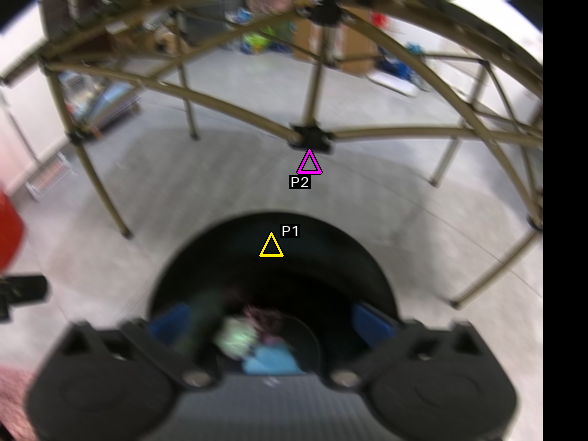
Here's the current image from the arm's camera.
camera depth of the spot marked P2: 720 mm
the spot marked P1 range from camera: 286 mm
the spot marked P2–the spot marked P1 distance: 512 mm
